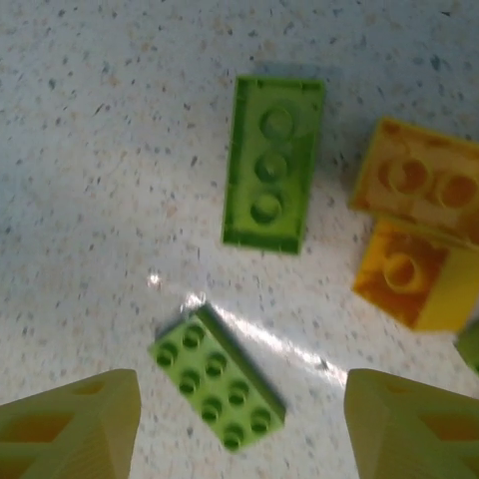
> Tell me the width of the small green brick in the real world. Answer in a sentence.
My estimate is 34mm.
> I'd like the real length of the small green brick, please. Answer in a sentence.
I'd put the small green brick at 63mm.
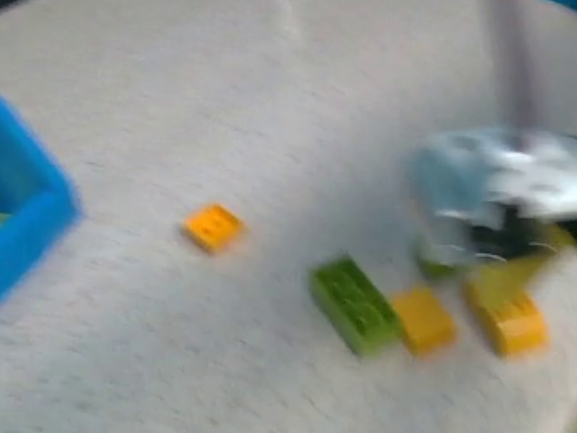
> Tell me the width of the orange brick seen at (423,319) in the real world. Answer in a sentence.
My estimate is 31mm.
